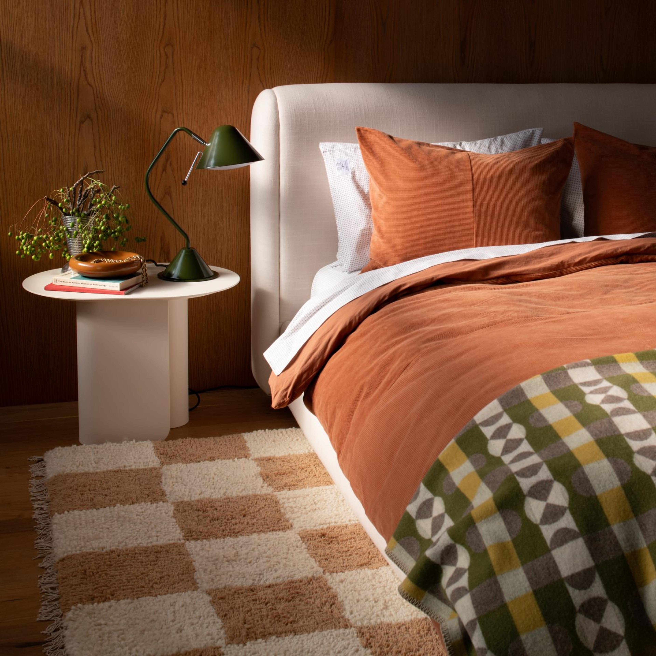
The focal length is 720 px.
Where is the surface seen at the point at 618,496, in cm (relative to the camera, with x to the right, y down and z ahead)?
(42, 24, 104)

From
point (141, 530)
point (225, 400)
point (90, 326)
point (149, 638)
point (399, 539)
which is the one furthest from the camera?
point (225, 400)

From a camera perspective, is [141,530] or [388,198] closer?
[141,530]

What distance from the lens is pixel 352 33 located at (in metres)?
2.71

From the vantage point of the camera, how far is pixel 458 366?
1.42 metres

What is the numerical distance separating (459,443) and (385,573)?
61cm

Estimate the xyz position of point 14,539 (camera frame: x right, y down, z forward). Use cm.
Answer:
(-79, 53, 183)

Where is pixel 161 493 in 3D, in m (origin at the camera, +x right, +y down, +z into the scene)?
(-0.47, 0.47, 2.04)

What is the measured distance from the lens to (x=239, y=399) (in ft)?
9.16

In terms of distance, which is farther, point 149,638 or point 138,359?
point 138,359

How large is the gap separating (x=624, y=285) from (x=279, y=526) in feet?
3.57

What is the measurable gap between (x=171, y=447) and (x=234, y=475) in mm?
282

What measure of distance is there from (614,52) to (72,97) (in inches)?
85.4

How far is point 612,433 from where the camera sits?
1.10 m

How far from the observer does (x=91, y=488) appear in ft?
6.72

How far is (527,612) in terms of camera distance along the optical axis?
1.01 metres

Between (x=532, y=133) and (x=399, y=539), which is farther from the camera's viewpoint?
(x=532, y=133)

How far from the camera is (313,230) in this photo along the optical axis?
2539 millimetres

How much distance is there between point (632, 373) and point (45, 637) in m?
1.26

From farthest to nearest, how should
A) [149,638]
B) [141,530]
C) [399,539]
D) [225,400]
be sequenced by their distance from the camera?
[225,400]
[141,530]
[149,638]
[399,539]

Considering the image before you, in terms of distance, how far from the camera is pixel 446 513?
1.17m

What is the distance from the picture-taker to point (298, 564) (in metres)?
1.73

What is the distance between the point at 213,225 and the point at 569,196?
130 centimetres
